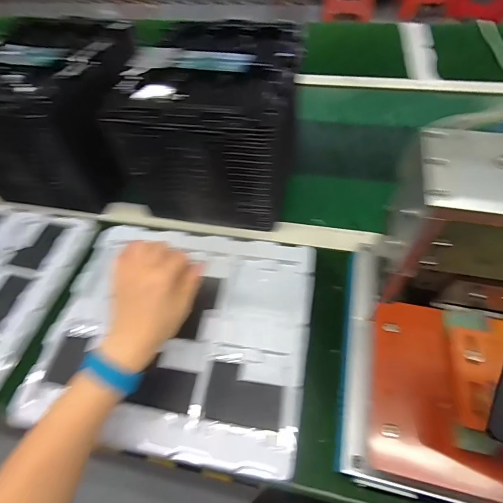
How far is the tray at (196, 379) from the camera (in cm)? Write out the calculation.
Edges: (11, 398), (298, 432)
True size ≈ 36.5 cm
Apparent size = √((298 - 11)² + (432 - 398)²) = 289 px
Focal length ≈ 320 px
Distance = focal length · true size / apparent size = 320 · 36.5 / 289 = 40.4 cm
